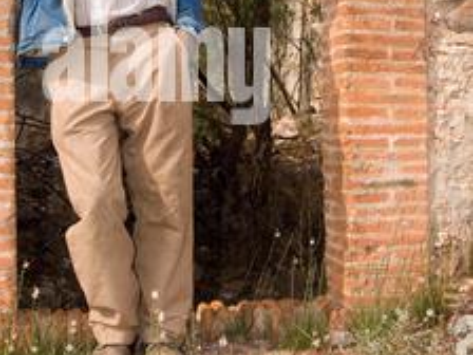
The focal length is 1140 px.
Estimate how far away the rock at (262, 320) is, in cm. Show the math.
Endpoints: (263, 305), (261, 341)
Actual size ≈ 14.2 cm
Apparent size = √((263 − 261)² + (341 − 305)²) = 36 px
Distance = focal length × actual size / apparent size = 1140 × 14.2 / 36 = 449.7 cm
